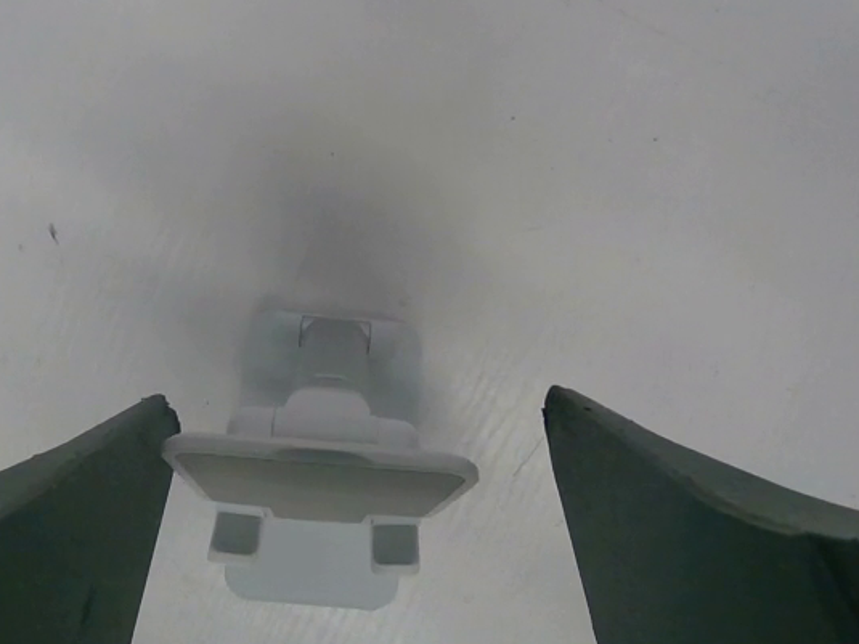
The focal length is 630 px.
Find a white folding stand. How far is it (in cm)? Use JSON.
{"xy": [323, 485], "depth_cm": 14.7}
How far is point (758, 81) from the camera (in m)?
0.246
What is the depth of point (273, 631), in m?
0.243
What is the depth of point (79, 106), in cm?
23.5
